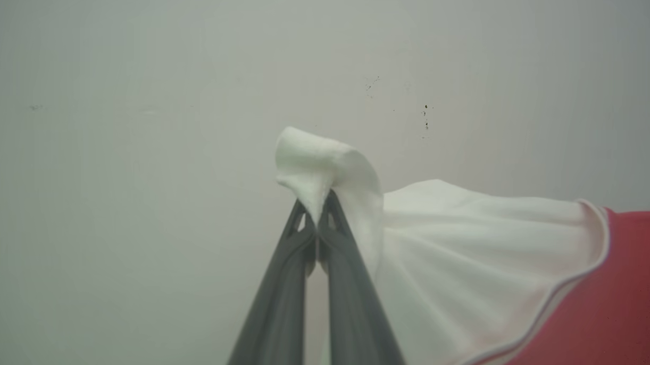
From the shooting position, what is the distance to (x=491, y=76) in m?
0.428

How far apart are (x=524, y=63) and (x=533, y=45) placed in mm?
39

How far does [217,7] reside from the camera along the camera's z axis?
368 mm

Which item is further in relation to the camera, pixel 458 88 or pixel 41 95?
pixel 458 88

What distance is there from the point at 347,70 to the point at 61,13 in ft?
1.317

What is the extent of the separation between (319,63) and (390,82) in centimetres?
11.9

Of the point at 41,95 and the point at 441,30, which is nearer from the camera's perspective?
the point at 41,95

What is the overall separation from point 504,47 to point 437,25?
0.128m

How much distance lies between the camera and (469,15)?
42.1 centimetres

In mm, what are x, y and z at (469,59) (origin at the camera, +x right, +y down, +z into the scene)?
(242, -207, 424)

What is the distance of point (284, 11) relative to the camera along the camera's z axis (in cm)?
38.2

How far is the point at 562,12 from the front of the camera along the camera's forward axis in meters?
0.433

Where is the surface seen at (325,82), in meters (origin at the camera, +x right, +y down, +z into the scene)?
(0.001, -0.155, 0.400)

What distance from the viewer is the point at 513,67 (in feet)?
1.415

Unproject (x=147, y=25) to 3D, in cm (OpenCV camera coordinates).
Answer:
(-24.9, -22.0, 35.5)

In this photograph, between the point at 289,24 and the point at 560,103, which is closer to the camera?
the point at 289,24

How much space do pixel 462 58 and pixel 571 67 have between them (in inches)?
8.56

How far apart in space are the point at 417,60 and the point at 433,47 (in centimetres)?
3.6

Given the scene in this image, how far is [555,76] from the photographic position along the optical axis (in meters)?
0.437

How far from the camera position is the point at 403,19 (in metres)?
0.409

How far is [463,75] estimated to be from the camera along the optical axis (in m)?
0.427
